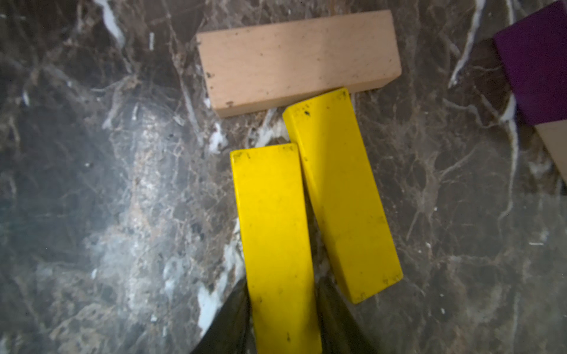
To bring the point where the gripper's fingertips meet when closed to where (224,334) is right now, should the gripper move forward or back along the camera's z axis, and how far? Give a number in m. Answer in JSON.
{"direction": "back", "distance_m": 0.032}

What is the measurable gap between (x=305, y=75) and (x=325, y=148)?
0.03m

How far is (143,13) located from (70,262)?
0.11 metres

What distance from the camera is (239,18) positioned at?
0.10 metres

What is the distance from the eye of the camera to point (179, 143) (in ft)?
0.30

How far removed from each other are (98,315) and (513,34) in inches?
9.85

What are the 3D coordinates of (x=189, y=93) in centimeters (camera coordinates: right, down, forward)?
(-4.3, -3.5, 9.2)

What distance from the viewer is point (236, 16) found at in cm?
9.5

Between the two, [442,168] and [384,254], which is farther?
[442,168]

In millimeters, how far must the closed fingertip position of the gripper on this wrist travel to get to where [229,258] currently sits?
29

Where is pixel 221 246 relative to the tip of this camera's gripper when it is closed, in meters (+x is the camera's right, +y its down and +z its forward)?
(-0.030, -0.018, 0.001)

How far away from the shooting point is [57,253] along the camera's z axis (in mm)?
84

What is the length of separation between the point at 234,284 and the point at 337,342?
0.05m

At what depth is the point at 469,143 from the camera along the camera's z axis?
0.12 meters

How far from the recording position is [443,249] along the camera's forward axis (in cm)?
11.8

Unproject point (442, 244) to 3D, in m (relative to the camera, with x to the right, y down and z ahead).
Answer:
(0.096, 0.039, 0.118)

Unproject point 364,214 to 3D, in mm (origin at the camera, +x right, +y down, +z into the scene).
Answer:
(38, 17, 92)

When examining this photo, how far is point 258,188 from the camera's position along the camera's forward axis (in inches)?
3.28

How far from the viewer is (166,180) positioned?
0.09 metres

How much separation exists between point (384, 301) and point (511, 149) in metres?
0.12

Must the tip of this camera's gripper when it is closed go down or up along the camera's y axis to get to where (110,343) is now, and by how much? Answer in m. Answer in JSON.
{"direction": "down", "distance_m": 0.020}

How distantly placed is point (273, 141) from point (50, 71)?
9.7 centimetres

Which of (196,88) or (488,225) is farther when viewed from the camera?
(488,225)

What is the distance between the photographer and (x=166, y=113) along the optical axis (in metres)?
0.09

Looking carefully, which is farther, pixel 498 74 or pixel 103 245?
pixel 498 74
